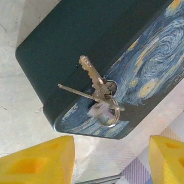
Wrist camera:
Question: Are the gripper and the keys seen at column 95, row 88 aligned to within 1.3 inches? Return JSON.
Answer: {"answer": true}

